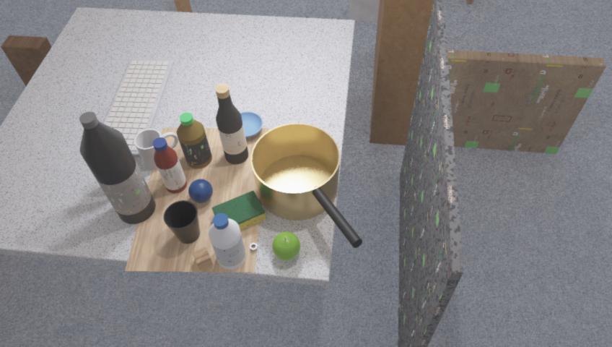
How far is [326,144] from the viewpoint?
1192 mm

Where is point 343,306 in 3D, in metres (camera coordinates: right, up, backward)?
(0.137, -0.492, -1.865)

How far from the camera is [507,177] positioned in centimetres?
219.4

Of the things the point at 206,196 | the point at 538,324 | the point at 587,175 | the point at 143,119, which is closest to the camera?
the point at 206,196

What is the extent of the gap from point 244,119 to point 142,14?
614mm

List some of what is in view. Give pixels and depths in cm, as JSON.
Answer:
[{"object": "ball", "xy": [200, 191], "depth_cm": 115.6}, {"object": "bottle", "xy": [193, 142], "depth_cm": 118.0}]

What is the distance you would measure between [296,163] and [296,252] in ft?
0.871

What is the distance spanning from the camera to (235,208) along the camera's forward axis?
1144mm

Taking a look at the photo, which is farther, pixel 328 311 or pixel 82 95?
pixel 328 311

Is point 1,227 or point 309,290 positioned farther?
point 309,290

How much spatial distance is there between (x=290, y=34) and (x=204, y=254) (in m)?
0.795

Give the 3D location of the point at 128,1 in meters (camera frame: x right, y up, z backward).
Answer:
(-1.081, 1.050, -3.078)

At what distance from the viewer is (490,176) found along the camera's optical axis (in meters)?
2.202

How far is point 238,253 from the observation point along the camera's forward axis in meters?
1.053

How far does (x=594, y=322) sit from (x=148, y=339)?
159.8 cm

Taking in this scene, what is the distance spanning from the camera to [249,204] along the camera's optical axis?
1.150 meters

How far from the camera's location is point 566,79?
1.923m

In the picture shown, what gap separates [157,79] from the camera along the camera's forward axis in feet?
4.717
